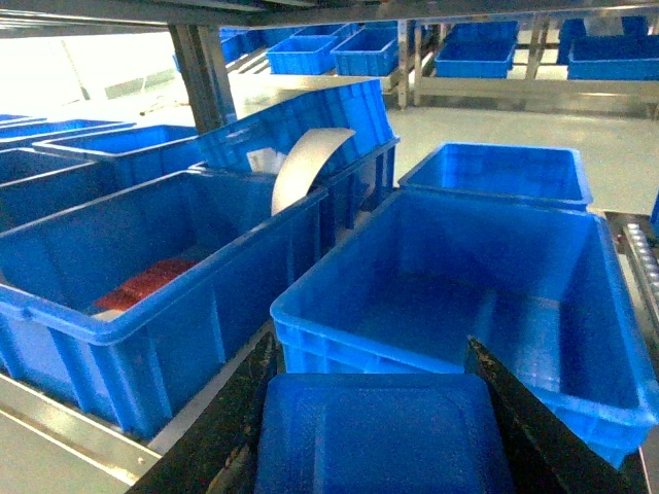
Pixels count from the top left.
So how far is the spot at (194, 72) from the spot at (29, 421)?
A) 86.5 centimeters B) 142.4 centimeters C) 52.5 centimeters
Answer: A
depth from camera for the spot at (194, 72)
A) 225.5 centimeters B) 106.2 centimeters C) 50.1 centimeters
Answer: B
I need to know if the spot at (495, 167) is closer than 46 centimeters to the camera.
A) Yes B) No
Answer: B
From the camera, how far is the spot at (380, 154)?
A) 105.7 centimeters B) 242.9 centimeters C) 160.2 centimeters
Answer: A
